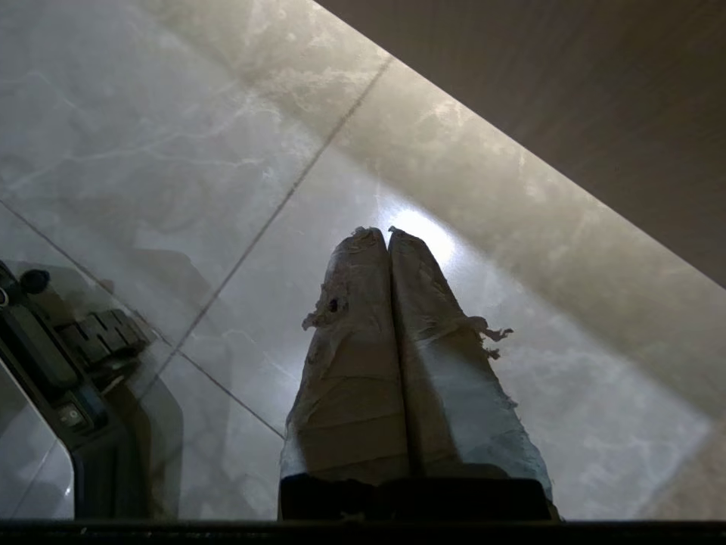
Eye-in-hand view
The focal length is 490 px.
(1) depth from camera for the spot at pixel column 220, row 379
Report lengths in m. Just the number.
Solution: 0.622
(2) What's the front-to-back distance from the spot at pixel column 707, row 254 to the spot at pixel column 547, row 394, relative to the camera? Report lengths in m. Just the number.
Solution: 0.244
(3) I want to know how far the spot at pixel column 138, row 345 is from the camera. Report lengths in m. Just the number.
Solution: 0.598
